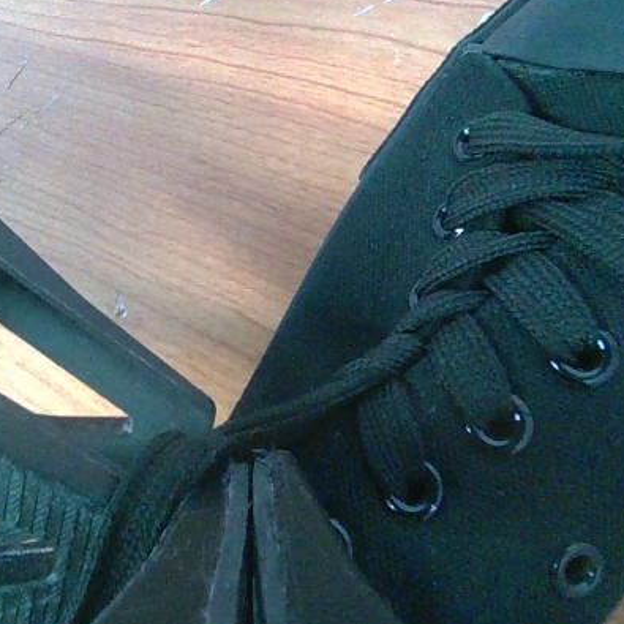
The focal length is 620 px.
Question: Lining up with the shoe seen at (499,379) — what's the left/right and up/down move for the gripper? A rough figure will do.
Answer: Approximately 38 millimetres right and 16 millimetres up.

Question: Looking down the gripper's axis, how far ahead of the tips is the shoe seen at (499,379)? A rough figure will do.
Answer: 6 millimetres more.

